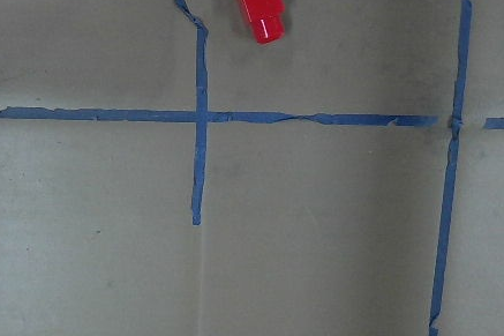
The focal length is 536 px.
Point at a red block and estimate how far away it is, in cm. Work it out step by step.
Pixel: (261, 5)
Endpoints: (244, 13), (282, 0)
Size in pixels = sqrt((282 - 244)**2 + (13 - 0)**2) = 40 px
Actual size ~ 3.4 cm
Distance = focal length * actual size / size in pixels = 536 * 3.4 / 40 = 45.6 cm
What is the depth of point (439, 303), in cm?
53.4
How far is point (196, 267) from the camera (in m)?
0.517
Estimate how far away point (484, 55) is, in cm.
49.5
